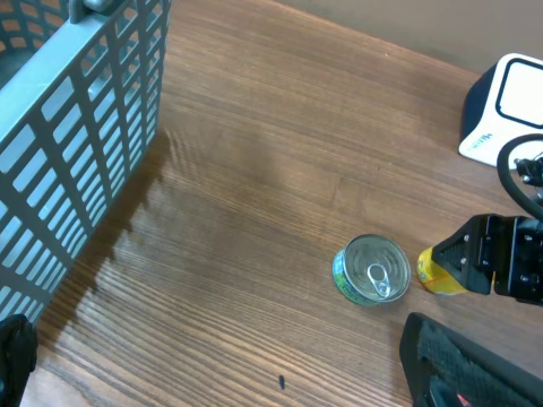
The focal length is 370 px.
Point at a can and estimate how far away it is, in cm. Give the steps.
Location: (372, 271)
Opposite edges: (346, 245), (398, 298)
Size in pixels = sqrt((398 - 346)^2 + (298 - 245)^2) = 74 px
Actual size ≈ 7.5 cm
Depth = focal length * actual size / size in pixels = 370 * 7.5 / 74 = 37.5 cm
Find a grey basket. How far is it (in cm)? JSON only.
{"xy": [8, 95], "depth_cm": 15.0}
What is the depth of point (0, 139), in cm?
14.2
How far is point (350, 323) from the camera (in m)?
0.397
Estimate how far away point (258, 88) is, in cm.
52.4
